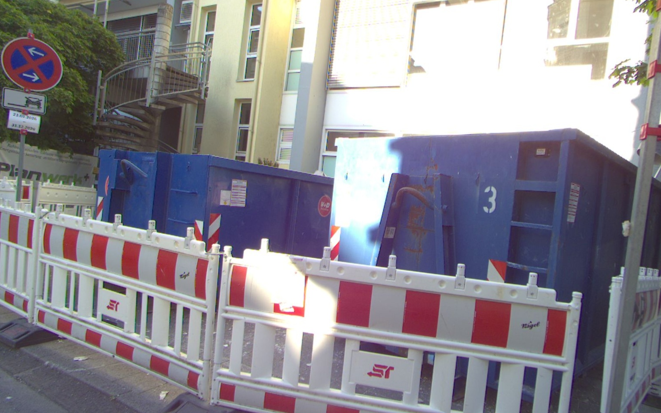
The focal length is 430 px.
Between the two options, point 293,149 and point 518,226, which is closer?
point 518,226

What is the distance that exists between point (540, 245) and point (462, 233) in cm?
60

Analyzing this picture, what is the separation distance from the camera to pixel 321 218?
6062 mm

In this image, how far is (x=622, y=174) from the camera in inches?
162

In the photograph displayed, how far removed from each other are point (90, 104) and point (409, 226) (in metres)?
9.59

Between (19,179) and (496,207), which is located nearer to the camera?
(496,207)

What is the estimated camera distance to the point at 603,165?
3.63 meters

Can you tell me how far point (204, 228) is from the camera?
4.65 m

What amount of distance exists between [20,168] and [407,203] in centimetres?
1014

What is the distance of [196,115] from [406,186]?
11754 mm

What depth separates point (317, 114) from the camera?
12132 mm

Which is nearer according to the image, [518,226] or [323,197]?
[518,226]

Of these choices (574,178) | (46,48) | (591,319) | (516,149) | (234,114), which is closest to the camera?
(574,178)

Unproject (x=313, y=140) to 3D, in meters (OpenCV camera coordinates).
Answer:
(-0.44, -1.75, 12.12)

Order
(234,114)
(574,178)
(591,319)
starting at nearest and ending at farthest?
1. (574,178)
2. (591,319)
3. (234,114)

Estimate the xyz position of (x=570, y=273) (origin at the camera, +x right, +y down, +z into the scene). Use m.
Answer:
(1.87, 0.50, 3.27)

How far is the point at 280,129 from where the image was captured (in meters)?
13.3

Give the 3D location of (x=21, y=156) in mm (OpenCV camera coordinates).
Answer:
(-6966, -1093, 10319)

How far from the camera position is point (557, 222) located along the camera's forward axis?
298 centimetres

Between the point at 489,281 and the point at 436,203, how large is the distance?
2.37 ft

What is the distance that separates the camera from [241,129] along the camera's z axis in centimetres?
1315

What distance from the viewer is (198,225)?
4598 mm

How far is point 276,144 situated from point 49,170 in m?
5.76
